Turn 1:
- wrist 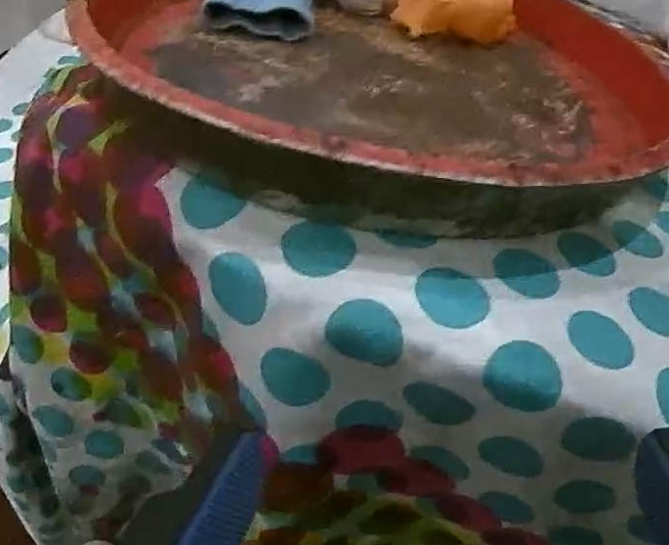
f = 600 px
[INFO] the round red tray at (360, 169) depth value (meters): 0.171
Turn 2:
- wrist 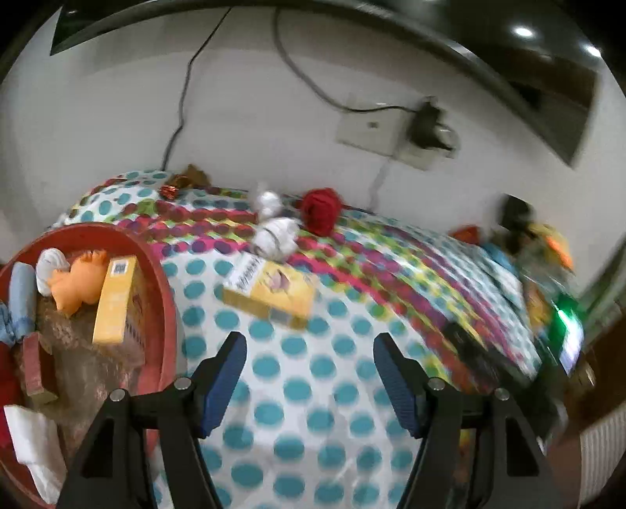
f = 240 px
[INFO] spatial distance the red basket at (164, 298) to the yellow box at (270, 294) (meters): 0.096
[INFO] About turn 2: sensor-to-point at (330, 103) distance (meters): 0.293
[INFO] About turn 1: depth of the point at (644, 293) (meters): 0.203
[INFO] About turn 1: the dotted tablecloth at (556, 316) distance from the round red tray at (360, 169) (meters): 0.080
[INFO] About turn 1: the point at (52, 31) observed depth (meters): 0.627
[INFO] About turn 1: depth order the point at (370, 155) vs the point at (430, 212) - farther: point at (430, 212)
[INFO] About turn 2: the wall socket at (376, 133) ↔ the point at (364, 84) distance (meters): 0.084
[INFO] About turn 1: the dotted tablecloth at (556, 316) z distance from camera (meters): 0.187
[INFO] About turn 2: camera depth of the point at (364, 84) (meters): 0.267
